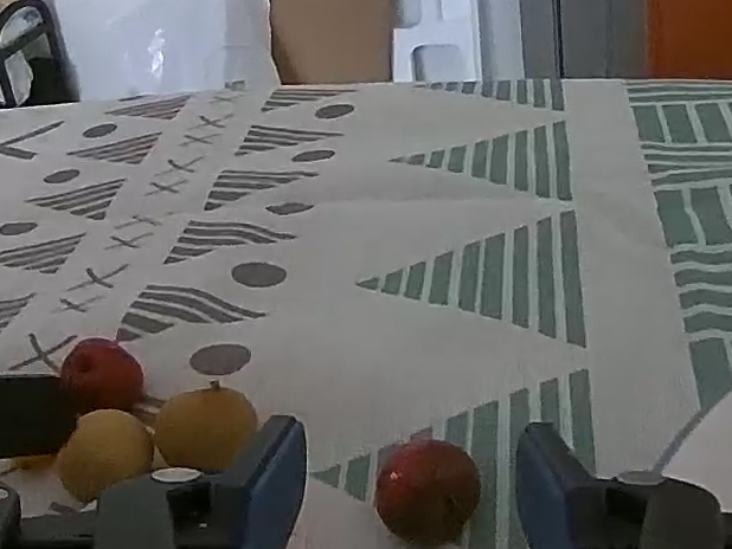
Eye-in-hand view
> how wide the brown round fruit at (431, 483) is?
2.4 centimetres
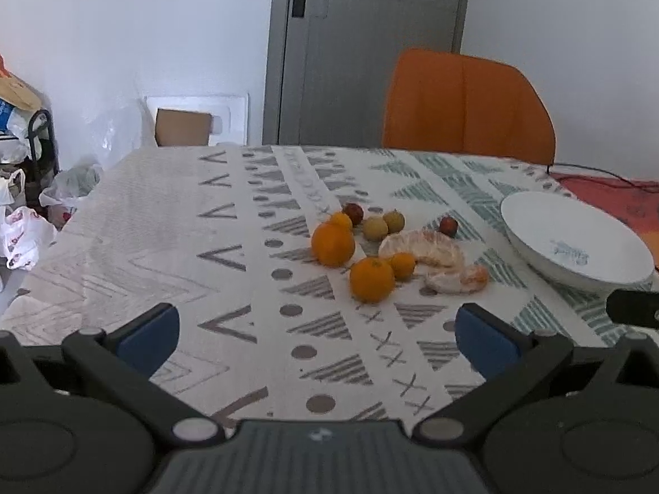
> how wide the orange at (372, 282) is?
3.7 centimetres
